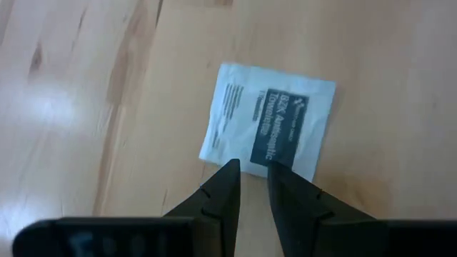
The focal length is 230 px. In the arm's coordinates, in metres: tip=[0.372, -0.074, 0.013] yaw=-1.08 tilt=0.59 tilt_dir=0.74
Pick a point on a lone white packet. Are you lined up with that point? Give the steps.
Lone white packet: at (268, 122)
Spot straight below the gripper: (252, 170)
Error right in the picture ≈ 0.008 m
Error up in the picture ≈ 0.023 m
Picture right, in the arm's axes = (cos(yaw), sin(yaw)) = (cos(-1.08), sin(-1.08)) = (0.471, -0.882)
Picture up, in the arm's axes = (-sin(yaw), cos(yaw)) = (0.882, 0.471)
Move = error right · picture right + error up · picture up = 0.008 · (0.471, -0.882) + 0.023 · (0.882, 0.471) = (0.024, 0.004) m
Goal = tip + move = (0.372, -0.074) + (0.024, 0.004) = (0.396, -0.070) m
Distance to move = √(0.024² + 0.004²) = 0.024 m
Lined up (within 0.02 m)? 0.024 ≥ 0.02, so no
